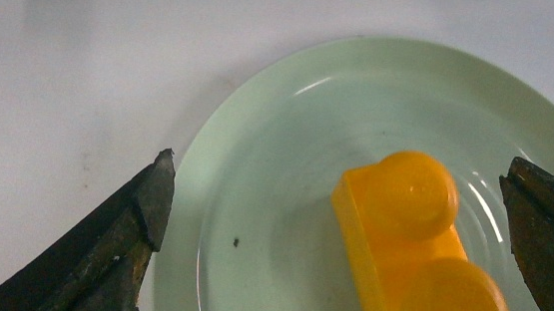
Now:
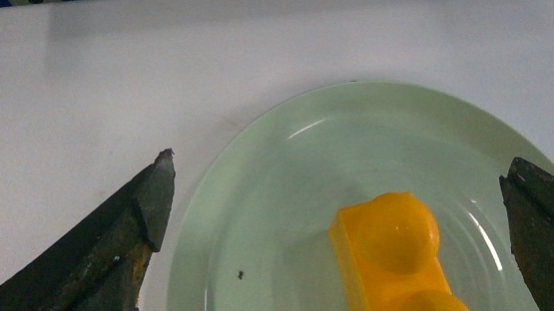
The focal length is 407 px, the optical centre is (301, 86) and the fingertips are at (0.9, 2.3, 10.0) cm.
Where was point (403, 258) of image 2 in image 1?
[417, 223]
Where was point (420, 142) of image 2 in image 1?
[430, 103]
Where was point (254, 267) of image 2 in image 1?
[250, 234]
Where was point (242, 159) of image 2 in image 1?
[237, 120]
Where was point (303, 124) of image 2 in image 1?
[304, 83]
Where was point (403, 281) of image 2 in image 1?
[416, 248]
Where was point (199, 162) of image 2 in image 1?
[191, 123]
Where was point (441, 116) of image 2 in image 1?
[452, 75]
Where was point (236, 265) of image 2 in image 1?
[231, 232]
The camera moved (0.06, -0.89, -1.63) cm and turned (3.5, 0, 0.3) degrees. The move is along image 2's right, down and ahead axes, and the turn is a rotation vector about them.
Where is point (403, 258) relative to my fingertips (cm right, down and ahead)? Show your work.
Same point in image 1: (417, 223)
Lens distortion: small
With the camera's turn undone = (417, 223) rotated by (-3.5, 0, -0.3) degrees = (420, 251)
Shift in x = 420 - 403 = 17 px
Pixels from centre = 420 - 301 = 119 px
Depth = (focal length * move right - pixels from centre * move ahead) / shift = (407 * 0.06 - 119 * (-1.63)) / 17 = (24.42 - (-193.97)) / 17 = 218.39 / 17 = 12.8 cm
Right of the camera = (x - centre x) * depth / focal length = (403 - 301) * 12.8 / 407 = 3.2 cm
Down from the camera = (y - centre y) * depth / focal length = (258 - 86) * 12.8 / 407 = 5.4 cm
From the fingertips = (right, down, depth) - fingertips = (3.2, 5.4, 12.8) - (0.9, 2.3, 10.0) = (2.3, 3.1, 2.8) cm
Between the fingers? no
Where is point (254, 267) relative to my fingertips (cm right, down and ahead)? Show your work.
Same point in image 1: (250, 234)
Lens distortion: small
With the camera's turn undone = (250, 234) rotated by (-3.5, 0, -0.3) degrees = (250, 263)
Shift in x = 250 - 254 = -4 px, too small to triangulate
Depth ≈ 17.4 cm
Right of the camera = (x - centre x) * depth / focal length = (254 - 301) * 17.4 / 407 = -2.0 cm
Down from the camera = (y - centre y) * depth / focal length = (267 - 86) * 17.4 / 407 = 7.7 cm
From the fingertips = (right, down, depth) - fingertips = (-2.0, 7.7, 17.4) - (0.9, 2.3, 10.0) = (-2.9, 5.4, 7.4) cm
Between the fingers? no
